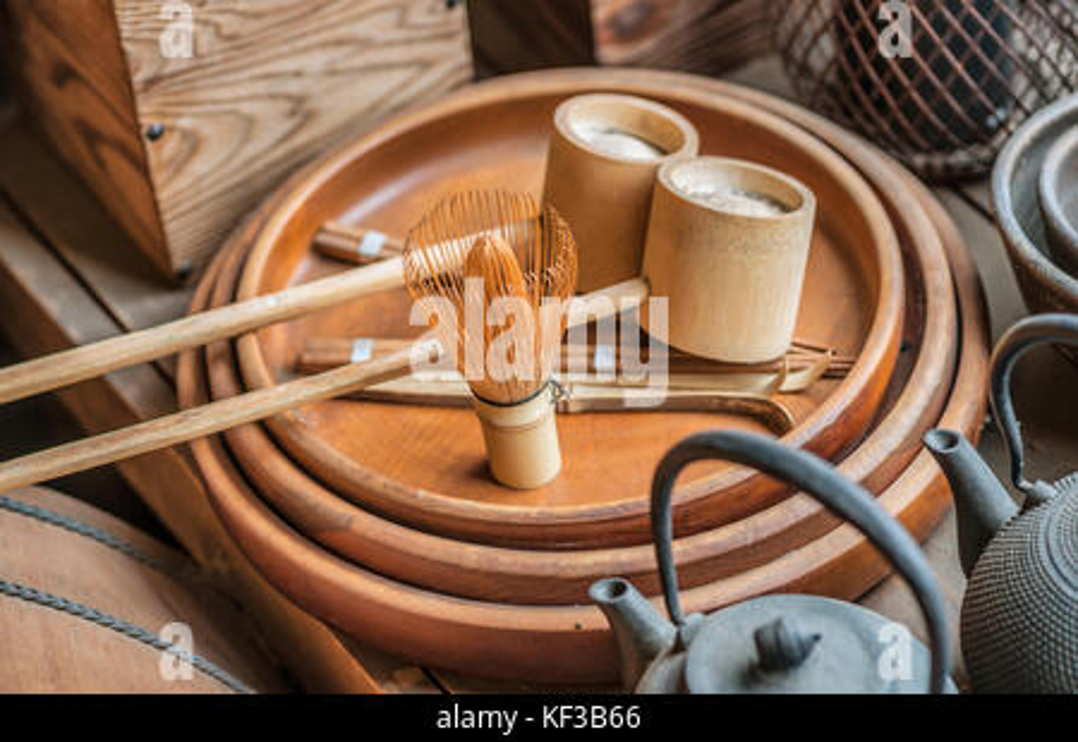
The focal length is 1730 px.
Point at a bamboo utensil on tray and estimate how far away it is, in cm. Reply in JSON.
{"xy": [576, 357], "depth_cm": 72.6}
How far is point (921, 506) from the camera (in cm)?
67.0
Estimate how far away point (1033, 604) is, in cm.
56.2
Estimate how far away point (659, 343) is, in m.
0.735
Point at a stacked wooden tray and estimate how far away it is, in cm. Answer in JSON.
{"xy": [540, 551], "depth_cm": 65.6}
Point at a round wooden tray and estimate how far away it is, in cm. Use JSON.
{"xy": [583, 628], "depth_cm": 63.5}
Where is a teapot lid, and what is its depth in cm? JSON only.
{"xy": [803, 649], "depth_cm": 52.6}
